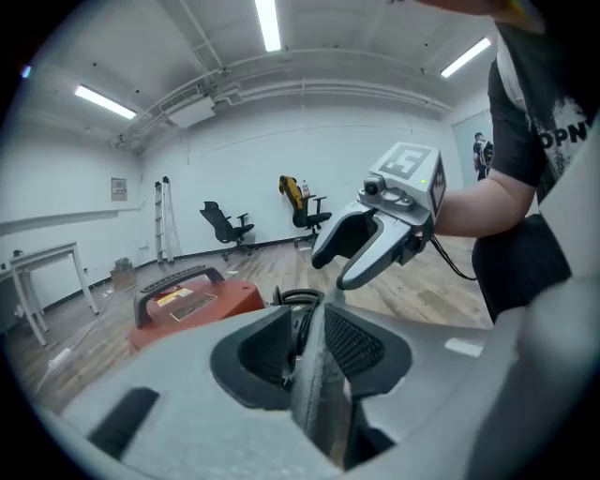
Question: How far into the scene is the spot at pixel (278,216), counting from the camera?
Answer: 2.97 m

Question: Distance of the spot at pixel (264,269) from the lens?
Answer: 1.63 m

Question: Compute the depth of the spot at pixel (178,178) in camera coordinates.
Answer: 2.66 m

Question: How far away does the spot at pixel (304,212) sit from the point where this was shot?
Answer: 2.38 m

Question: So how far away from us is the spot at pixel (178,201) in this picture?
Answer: 2.77 m

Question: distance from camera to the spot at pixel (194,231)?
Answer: 2.95 m

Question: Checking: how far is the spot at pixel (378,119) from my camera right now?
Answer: 2.50 m

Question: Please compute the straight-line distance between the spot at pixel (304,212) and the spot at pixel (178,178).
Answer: 3.28 m

